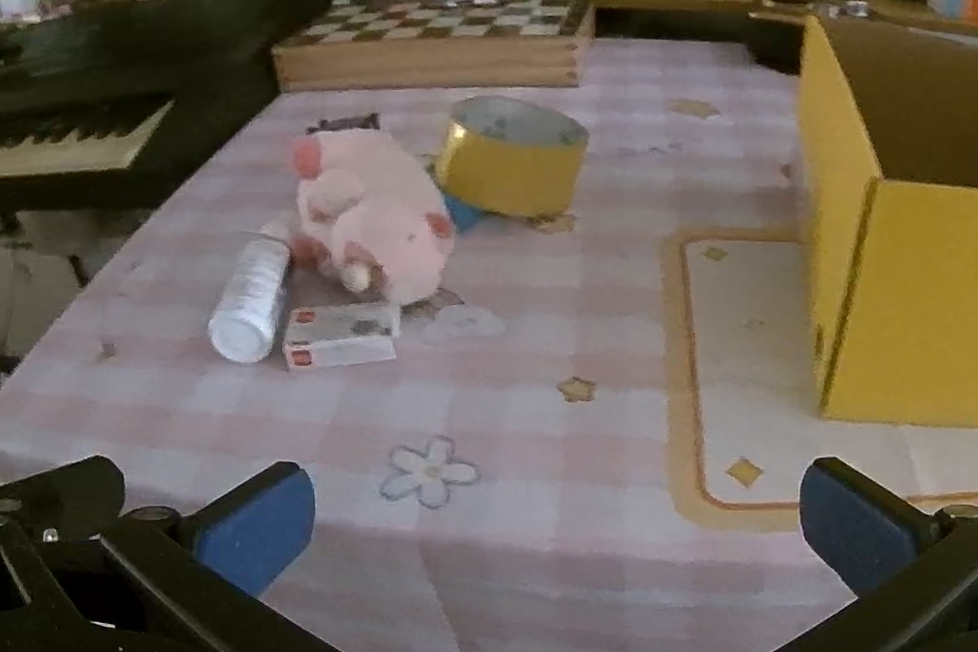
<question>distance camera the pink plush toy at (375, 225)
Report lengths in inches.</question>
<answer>The camera is 14.1 in from the pink plush toy at (375, 225).</answer>
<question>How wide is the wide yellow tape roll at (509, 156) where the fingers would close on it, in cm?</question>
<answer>Approximately 8.0 cm.</answer>
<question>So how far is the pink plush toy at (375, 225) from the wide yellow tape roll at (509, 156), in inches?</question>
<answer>It's about 3.8 in.</answer>
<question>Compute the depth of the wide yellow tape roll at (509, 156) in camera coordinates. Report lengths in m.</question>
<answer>It's 0.417 m away.</answer>
